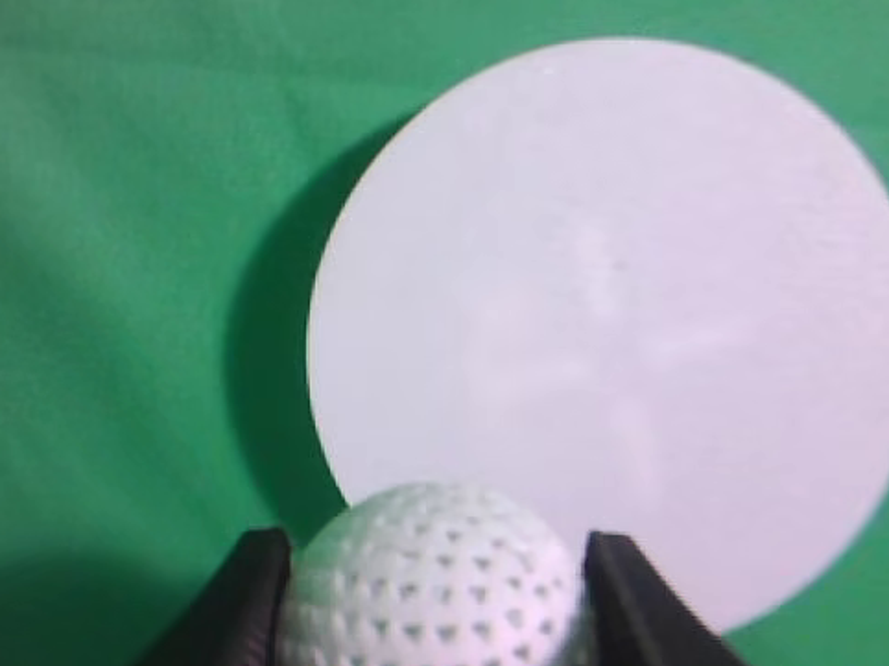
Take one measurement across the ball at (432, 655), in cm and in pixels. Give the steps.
Physical size: about 3.4 cm
Edge pixels: (279, 655), (594, 655)
Size in the image = 594 - 279 = 315 px
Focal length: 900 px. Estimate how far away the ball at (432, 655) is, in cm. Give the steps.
Depth = focal length * physical size / size in the image = 900 * 3.4 / 315 = 9.7 cm
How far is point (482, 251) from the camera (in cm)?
17.6
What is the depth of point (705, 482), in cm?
18.1
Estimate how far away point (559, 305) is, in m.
0.18
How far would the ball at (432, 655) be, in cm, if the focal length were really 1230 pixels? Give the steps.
Depth = focal length * physical size / size in the image = 1230 * 3.4 / 315 = 13.3 cm
